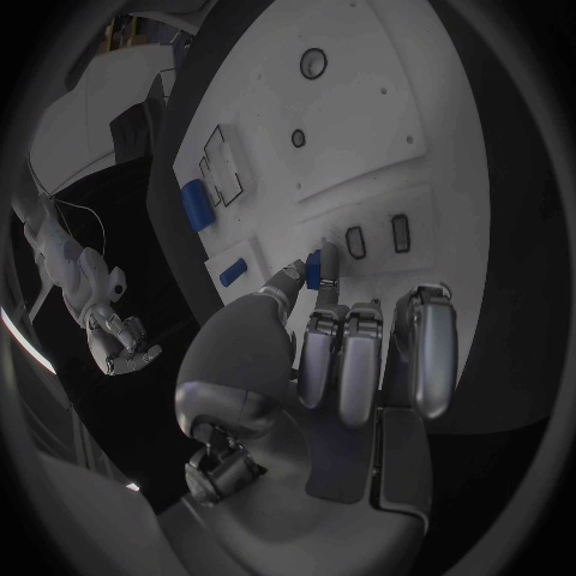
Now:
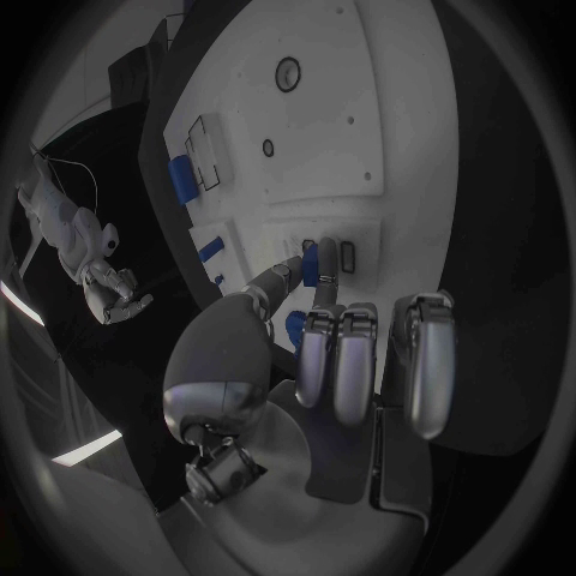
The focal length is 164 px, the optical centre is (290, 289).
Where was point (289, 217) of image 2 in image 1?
[326, 211]
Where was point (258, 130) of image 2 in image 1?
[284, 125]
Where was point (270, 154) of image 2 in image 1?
[301, 144]
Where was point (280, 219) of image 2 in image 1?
[315, 216]
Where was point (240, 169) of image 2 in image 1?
[264, 175]
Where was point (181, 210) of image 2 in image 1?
[195, 243]
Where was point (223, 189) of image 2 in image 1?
[243, 203]
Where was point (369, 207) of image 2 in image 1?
[412, 174]
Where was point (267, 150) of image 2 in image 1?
[296, 141]
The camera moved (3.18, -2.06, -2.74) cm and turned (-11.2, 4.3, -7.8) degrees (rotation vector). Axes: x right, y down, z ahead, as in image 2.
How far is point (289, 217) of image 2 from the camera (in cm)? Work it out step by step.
Match in image 1: (326, 211)
Lens distortion: too large to triangulate
Depth by eye ~ 15.3 cm
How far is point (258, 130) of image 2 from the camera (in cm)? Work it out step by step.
Match in image 1: (284, 125)
Lens distortion: too large to triangulate
Depth by eye ~ 11.4 cm
